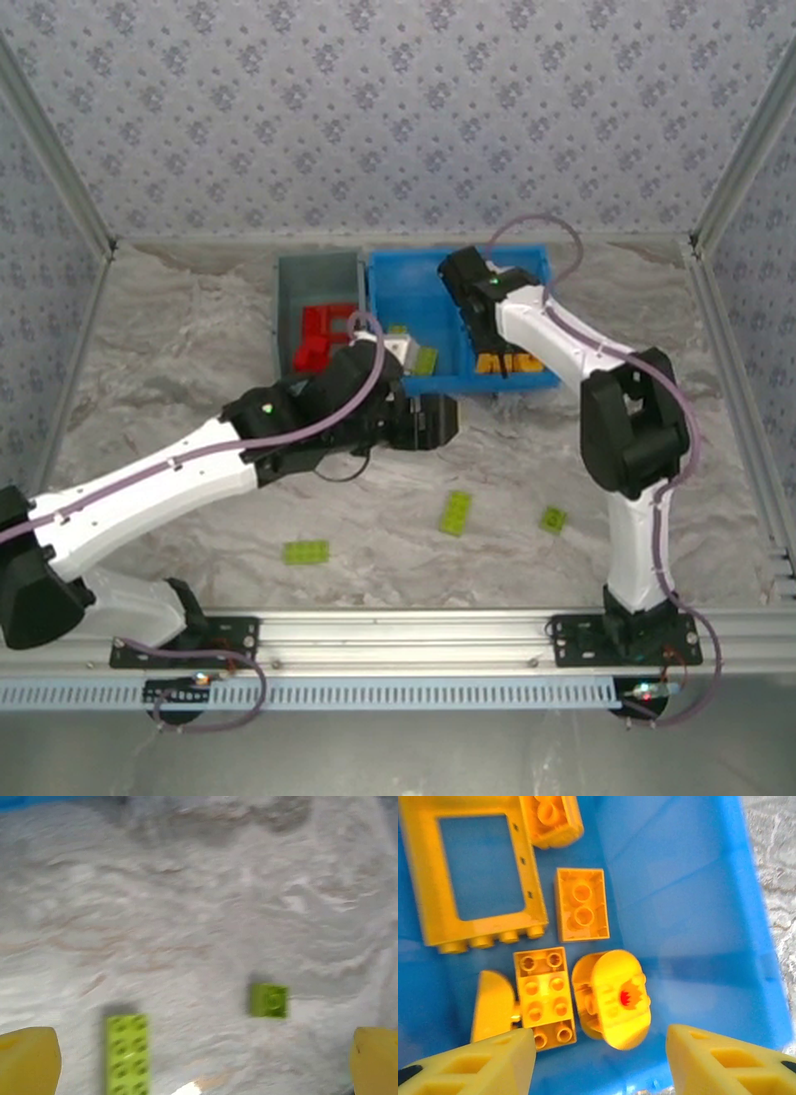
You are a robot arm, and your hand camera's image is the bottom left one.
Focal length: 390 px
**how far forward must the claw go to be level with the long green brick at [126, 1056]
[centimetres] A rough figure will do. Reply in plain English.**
The gripper's remaining advance to be level with the long green brick at [126, 1056] is 14 centimetres.

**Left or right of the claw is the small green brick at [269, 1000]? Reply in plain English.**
With respect to the fingers, the small green brick at [269, 1000] is located on the right.

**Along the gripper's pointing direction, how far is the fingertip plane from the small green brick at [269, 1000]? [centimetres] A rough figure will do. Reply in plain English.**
The axial distance from the jaws to the small green brick at [269, 1000] is 22 centimetres.

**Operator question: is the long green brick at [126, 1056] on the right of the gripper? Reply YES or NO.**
NO

